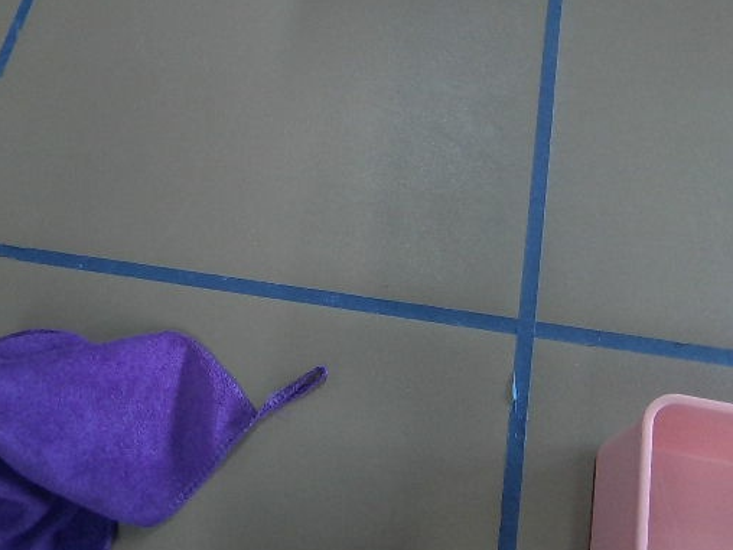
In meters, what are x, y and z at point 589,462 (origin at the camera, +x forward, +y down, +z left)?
(0.385, 0.106, -0.126)

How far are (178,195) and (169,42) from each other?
12.7 cm

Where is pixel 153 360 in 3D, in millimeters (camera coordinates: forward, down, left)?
(397, 51, 128)

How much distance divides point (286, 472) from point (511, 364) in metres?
0.148

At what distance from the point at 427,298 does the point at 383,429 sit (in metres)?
0.085

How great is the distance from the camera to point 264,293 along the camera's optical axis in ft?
1.396

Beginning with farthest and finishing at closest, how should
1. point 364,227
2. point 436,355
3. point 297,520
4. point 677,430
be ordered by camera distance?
point 364,227, point 436,355, point 297,520, point 677,430

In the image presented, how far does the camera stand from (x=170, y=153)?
1.508 ft

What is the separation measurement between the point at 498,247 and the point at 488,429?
0.113m

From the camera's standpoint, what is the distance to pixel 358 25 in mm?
486

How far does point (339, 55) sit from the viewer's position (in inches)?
18.83

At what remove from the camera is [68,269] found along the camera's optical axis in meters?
0.437

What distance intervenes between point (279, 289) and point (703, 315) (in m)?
0.259

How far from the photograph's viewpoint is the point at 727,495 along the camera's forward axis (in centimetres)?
37.4

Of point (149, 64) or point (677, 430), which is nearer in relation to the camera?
point (677, 430)

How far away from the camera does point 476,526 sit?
1.237 ft

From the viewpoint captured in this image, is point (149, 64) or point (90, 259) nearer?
point (90, 259)

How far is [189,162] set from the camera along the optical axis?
45.7cm

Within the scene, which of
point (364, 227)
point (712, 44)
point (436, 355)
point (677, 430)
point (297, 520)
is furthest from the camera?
point (712, 44)

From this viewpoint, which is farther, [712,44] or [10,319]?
[712,44]

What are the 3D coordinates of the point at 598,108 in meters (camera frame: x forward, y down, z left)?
(0.456, -0.113, -0.157)

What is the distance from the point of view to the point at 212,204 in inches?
17.57

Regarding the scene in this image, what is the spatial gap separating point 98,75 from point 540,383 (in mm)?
376
